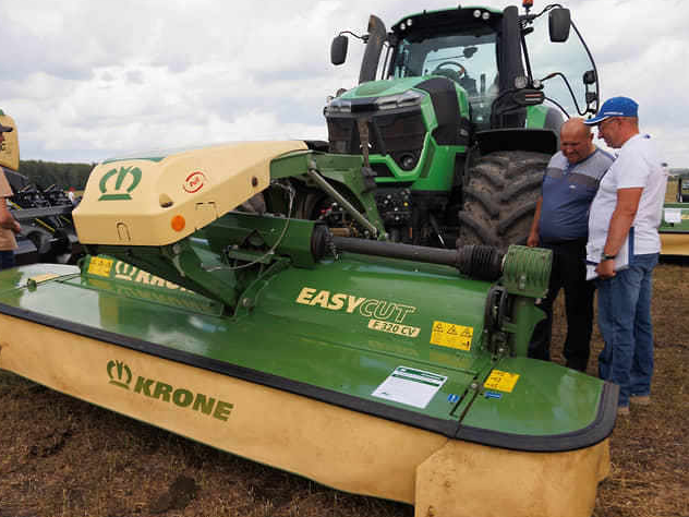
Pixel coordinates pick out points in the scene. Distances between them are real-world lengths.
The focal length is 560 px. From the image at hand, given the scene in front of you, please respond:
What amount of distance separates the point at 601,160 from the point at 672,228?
6.18 m

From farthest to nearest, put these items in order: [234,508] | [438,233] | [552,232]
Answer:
1. [438,233]
2. [552,232]
3. [234,508]

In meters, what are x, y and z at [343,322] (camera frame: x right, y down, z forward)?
(0.00, 0.31, 2.75)

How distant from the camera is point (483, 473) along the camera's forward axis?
6.26ft

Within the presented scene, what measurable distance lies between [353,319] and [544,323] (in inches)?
52.8

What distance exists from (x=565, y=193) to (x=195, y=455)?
2436 millimetres

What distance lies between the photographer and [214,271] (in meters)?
3.26

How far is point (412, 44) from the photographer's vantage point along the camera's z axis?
5.50 metres

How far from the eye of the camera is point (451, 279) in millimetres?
2885

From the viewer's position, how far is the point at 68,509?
2251mm

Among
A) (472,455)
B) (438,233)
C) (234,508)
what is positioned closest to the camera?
(472,455)

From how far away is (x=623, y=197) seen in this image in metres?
2.84

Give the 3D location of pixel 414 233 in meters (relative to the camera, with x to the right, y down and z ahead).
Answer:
(0.56, -0.19, 4.48)

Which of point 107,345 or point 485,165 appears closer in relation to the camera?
point 107,345

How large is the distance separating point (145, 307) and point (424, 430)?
1.88 meters

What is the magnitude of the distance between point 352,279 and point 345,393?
871 millimetres

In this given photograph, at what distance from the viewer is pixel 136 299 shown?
10.8 feet

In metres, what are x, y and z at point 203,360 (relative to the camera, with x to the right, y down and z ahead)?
(-0.64, 0.46, 2.50)

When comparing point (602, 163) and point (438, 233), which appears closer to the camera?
point (602, 163)

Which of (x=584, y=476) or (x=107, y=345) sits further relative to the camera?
(x=107, y=345)

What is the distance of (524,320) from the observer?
2.49 meters

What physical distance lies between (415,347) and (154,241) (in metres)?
1.24

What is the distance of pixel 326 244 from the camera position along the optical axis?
306cm
